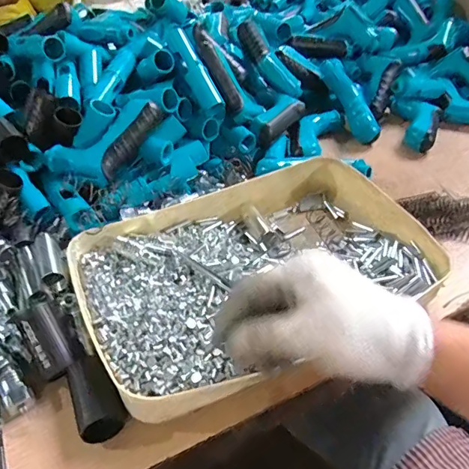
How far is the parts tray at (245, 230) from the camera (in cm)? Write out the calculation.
Edges: (95, 351), (419, 222)
Physical span ≈ 35.5 cm
Apparent span = √((419 - 95)² + (351 - 222)²) = 349 px
Focal length ≈ 450 px
Distance from the camera = focal length · physical span / apparent span = 450 · 35.5 / 349 = 45.8 cm
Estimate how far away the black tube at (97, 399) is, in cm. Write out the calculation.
Edges: (74, 362), (110, 439)
Physical span ≈ 6.8 cm
Apparent span = √((110 - 74)² + (439 - 362)²) = 85 px
Distance from the camera = focal length · physical span / apparent span = 450 · 6.8 / 85 = 36.0 cm
